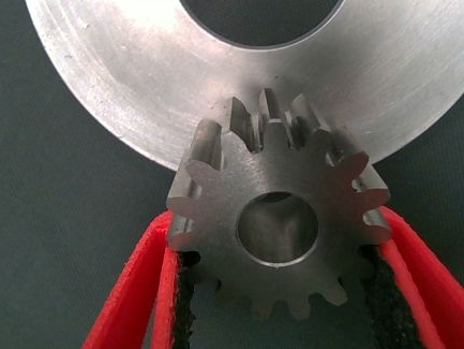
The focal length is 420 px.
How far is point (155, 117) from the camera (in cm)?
13.0
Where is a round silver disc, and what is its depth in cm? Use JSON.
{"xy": [419, 18], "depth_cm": 11.6}
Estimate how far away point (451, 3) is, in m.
0.115
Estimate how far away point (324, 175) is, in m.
0.073
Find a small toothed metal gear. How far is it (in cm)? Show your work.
Pixel: (295, 176)
Edges: (191, 147), (358, 261)
Apparent size = √((358 − 191)² + (261 − 147)²) = 202 px
True size ≈ 3.7 cm
Depth = focal length × true size ÷ apparent size = 420 × 3.7 ÷ 202 = 7.7 cm
